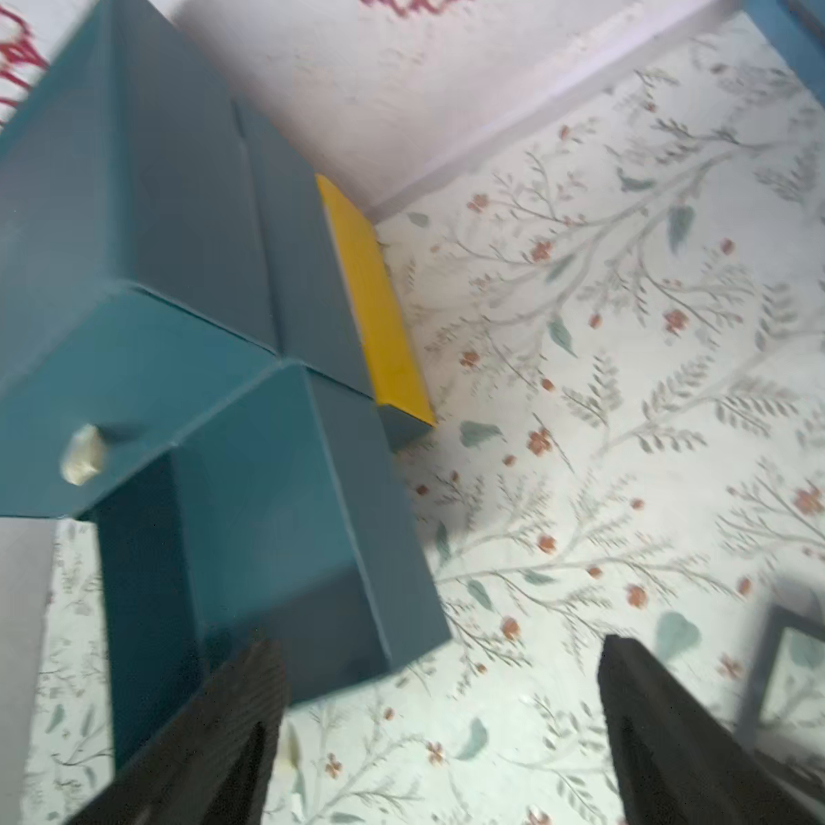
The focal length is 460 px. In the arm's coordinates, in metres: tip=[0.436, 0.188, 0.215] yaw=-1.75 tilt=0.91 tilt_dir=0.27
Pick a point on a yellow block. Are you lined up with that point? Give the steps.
Yellow block: at (388, 353)
Spot straight below the gripper: (617, 609)
Gap right in the picture ≈ -0.122 m
Gap up in the picture ≈ 0.151 m
Picture right, in the arm's axes = (cos(yaw), sin(yaw)) = (cos(-1.75), sin(-1.75)) = (-0.178, -0.984)
Picture up, in the arm's axes = (-sin(yaw), cos(yaw)) = (0.984, -0.178)
Move = gap right × picture right + gap up × picture up = -0.122 × (-0.178, -0.984) + 0.151 × (0.984, -0.178) = (0.170, 0.093) m
Goal = tip + move = (0.436, 0.188) + (0.170, 0.093) = (0.606, 0.281) m
Length of the move = √(0.170² + 0.093²) = 0.194 m
Lined up (within 0.02 m)? 0.194 ≥ 0.02, so no
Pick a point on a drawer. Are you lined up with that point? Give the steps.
Drawer: at (256, 540)
Spot straight below the gripper: (617, 609)
Gap right in the picture ≈ -0.201 m
Gap up in the picture ≈ 0.036 m
Picture right, in the arm's axes = (cos(yaw), sin(yaw)) = (cos(-1.75), sin(-1.75)) = (-0.178, -0.984)
Picture up, in the arm's axes = (-sin(yaw), cos(yaw)) = (0.984, -0.178)
Move = gap right × picture right + gap up × picture up = -0.201 × (-0.178, -0.984) + 0.036 × (0.984, -0.178) = (0.071, 0.191) m
Goal = tip + move = (0.436, 0.188) + (0.071, 0.191) = (0.507, 0.379) m
Length of the move = √(0.071² + 0.191²) = 0.204 m
Lined up (within 0.02 m)? 0.204 ≥ 0.02, so no
